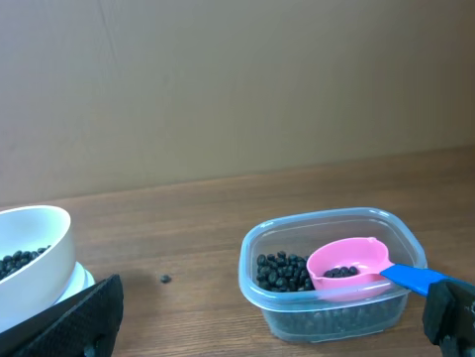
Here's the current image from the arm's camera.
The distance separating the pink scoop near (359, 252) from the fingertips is 240 millimeters.
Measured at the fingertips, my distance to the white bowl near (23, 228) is 406 millimeters.
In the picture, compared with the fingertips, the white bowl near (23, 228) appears higher.
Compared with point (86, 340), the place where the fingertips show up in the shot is higher.
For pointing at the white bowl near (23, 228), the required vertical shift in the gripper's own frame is down.
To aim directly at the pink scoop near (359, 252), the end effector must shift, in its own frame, down.
